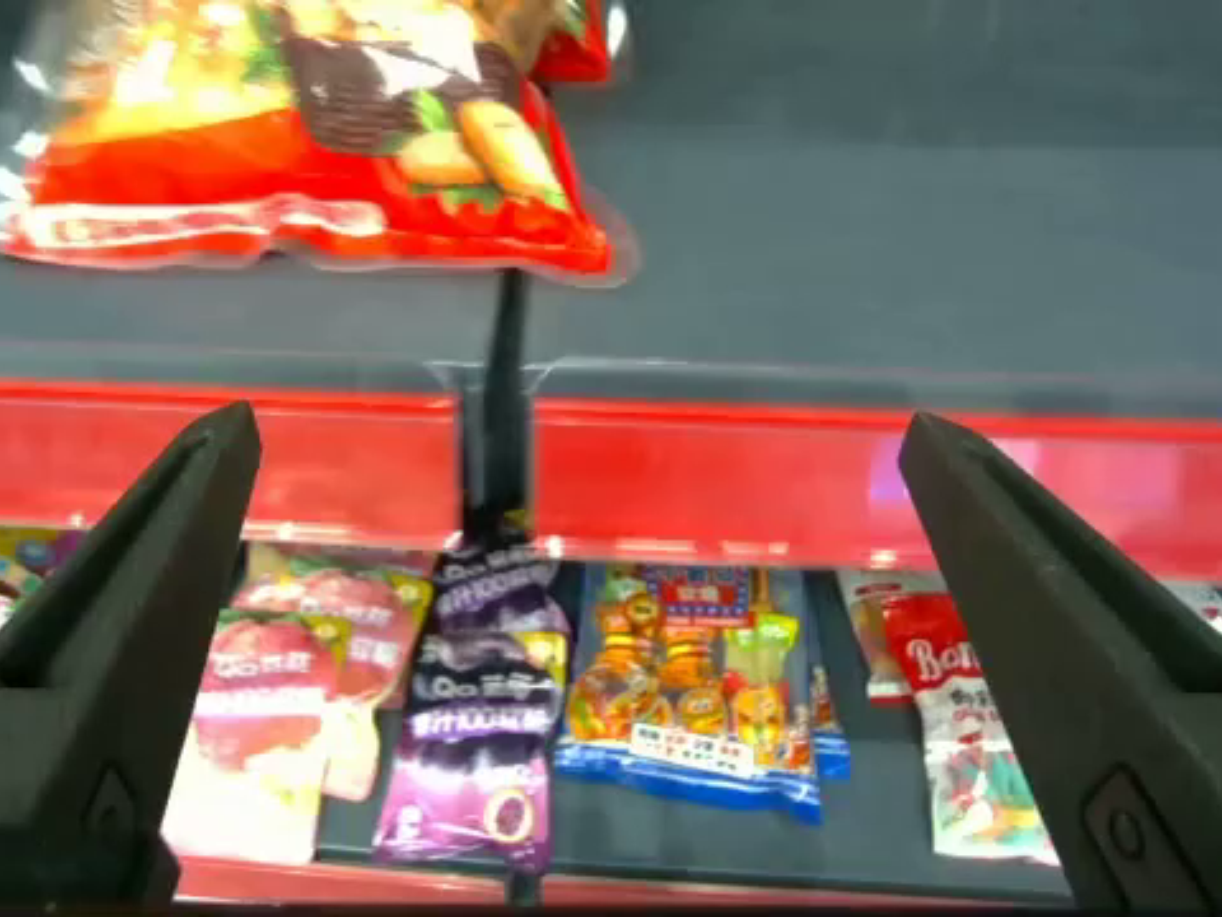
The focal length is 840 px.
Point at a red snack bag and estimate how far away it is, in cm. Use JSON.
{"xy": [309, 154], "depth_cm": 20.5}
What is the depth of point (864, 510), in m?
0.185
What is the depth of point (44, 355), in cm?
18.0
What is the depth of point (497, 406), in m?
0.189
